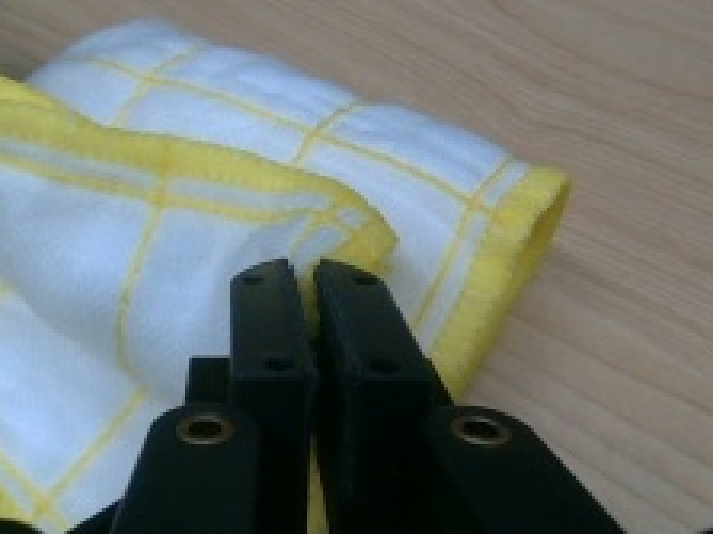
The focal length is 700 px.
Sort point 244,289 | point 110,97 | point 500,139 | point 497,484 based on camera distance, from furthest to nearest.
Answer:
1. point 500,139
2. point 110,97
3. point 244,289
4. point 497,484

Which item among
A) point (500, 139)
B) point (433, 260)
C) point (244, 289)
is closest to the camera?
point (244, 289)

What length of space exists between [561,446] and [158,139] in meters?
0.100

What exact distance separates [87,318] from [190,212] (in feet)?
0.079

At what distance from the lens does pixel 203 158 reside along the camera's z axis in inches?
4.21

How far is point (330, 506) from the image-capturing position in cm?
8.0

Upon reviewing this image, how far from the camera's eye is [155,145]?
0.356 ft

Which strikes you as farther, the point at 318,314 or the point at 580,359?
the point at 580,359

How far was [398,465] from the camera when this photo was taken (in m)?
0.075

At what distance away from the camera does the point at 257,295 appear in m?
0.088

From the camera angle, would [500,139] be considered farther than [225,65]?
Yes

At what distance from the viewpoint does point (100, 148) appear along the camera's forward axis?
0.111m

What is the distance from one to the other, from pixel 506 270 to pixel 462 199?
13 millimetres

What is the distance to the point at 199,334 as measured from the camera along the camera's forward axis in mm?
97

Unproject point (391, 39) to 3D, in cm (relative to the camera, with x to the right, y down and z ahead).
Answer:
(1.0, -7.2, 22.9)

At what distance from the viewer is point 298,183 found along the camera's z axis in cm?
10.4

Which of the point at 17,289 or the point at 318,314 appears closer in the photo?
the point at 318,314

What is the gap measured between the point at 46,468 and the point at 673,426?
12.2 cm

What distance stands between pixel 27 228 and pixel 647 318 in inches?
5.27

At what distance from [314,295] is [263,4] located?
17.1cm

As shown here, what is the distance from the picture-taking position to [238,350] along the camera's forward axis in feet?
0.248

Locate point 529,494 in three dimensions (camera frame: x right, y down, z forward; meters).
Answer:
(0.015, 0.020, 0.064)

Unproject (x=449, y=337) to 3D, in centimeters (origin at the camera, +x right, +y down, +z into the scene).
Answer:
(1.3, 1.1, 10.7)
